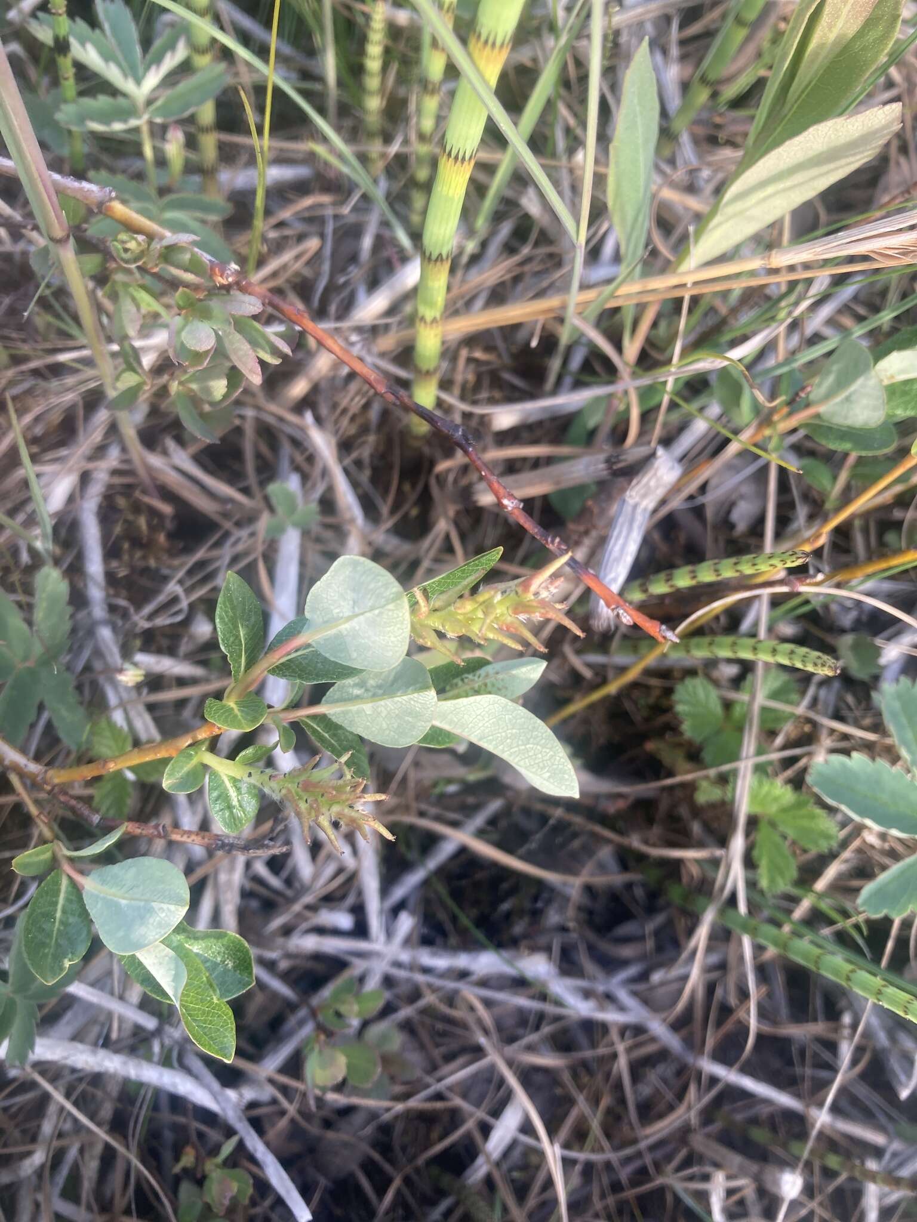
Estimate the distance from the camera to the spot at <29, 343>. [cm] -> around 18.0 centimeters
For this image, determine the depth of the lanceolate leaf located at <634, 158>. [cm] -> around 15.8 centimeters
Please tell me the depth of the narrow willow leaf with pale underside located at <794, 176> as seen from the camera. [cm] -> around 15.0 centimeters
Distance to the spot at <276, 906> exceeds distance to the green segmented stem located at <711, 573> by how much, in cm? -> around 3.4 centimeters
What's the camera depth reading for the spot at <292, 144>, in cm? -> around 20.0 centimeters
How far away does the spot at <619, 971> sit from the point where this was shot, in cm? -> around 21.1 centimeters
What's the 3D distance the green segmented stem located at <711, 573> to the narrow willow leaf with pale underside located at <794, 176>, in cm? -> around 6.5 centimeters
